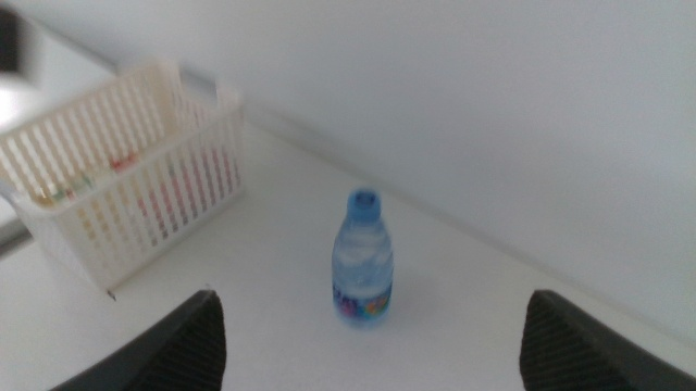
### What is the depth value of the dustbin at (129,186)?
52.2 centimetres

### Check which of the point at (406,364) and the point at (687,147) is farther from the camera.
the point at (406,364)

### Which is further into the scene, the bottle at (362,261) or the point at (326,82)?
the point at (326,82)

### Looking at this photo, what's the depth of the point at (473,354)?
52.3 centimetres

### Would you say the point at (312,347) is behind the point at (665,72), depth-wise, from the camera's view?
yep

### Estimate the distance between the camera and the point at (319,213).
67.8 centimetres

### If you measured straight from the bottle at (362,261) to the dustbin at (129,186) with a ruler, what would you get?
26.0 centimetres

